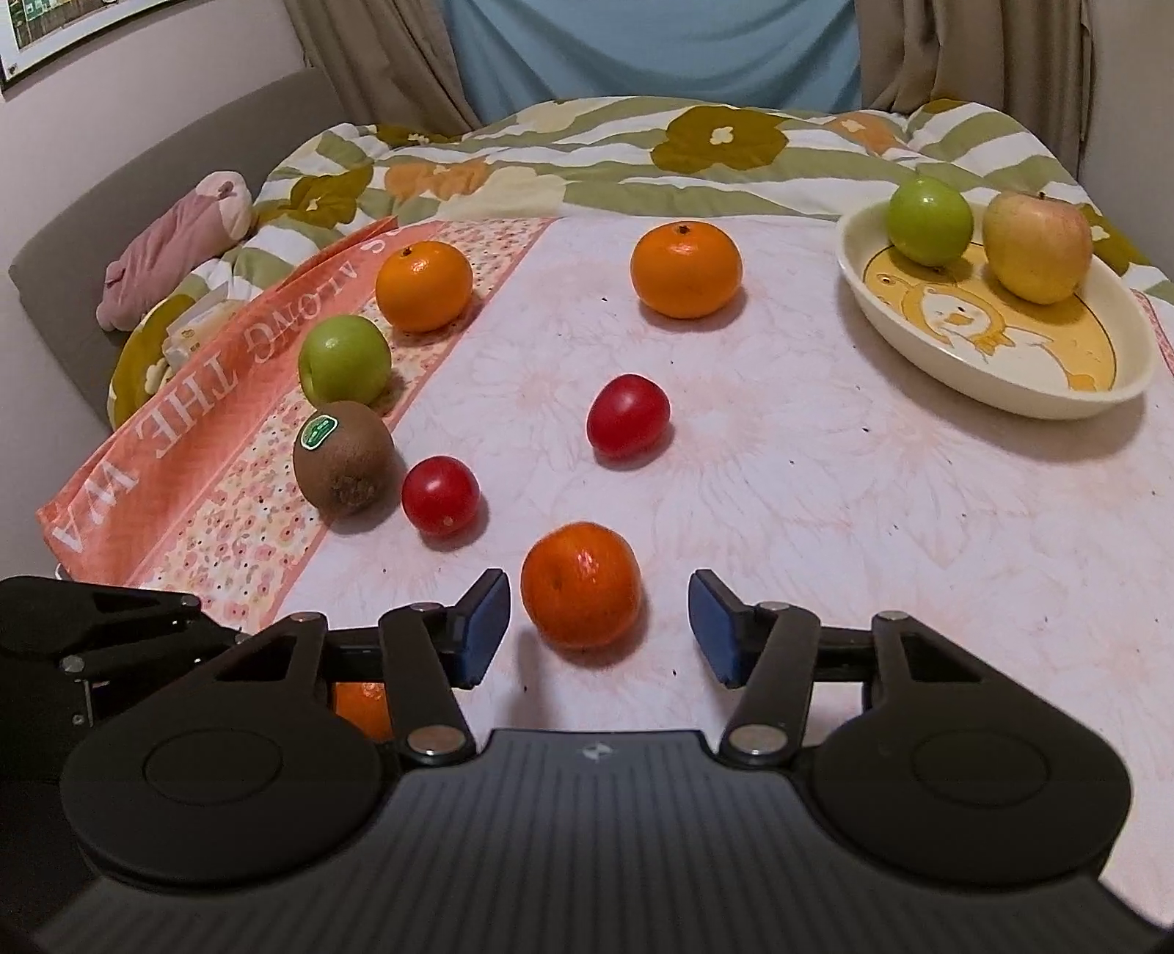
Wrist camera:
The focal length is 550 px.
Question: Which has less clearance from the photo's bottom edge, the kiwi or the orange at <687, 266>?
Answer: the kiwi

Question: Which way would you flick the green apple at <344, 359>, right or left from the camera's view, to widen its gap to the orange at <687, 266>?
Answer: left

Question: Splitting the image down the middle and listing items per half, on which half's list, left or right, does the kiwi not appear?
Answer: right

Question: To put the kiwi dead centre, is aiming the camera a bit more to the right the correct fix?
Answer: no

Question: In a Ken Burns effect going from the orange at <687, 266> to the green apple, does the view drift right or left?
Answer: left

